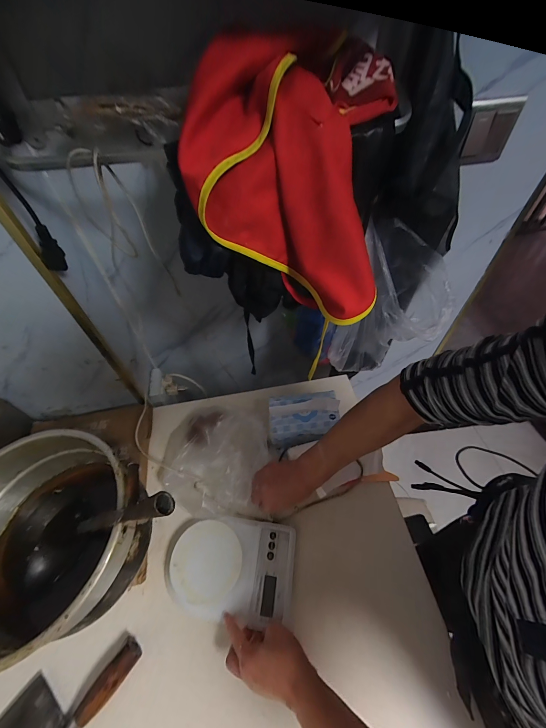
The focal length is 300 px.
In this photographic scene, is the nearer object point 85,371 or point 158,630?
point 158,630

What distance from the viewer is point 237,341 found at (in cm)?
81.4

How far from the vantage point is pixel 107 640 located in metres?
0.45

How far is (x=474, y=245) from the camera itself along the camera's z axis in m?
0.66

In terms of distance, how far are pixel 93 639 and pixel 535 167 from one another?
109.6cm

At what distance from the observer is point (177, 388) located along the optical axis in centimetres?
83.8

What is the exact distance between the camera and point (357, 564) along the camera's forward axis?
49.8cm

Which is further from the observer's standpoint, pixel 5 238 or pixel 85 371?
pixel 85 371

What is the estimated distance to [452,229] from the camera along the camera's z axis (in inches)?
20.89

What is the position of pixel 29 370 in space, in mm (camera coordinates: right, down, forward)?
(-480, 14, 583)

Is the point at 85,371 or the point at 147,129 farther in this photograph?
the point at 85,371

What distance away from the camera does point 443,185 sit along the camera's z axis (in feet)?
1.39

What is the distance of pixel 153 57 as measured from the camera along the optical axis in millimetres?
371

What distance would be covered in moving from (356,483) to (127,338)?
1.932 feet

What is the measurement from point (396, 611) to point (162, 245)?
75.2 centimetres

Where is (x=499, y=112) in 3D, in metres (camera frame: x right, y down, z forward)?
(0.351, -0.389, 0.457)

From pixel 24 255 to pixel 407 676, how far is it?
0.80 meters

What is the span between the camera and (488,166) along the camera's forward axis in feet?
1.69

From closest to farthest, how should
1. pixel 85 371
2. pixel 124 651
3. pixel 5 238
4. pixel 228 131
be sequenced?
1. pixel 228 131
2. pixel 5 238
3. pixel 124 651
4. pixel 85 371

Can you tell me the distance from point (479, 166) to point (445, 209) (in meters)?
0.14

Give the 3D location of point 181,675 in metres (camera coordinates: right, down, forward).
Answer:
(-0.133, 0.454, 0.431)

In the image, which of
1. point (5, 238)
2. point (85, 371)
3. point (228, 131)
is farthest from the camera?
point (85, 371)

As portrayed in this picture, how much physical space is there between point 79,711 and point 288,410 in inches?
19.79
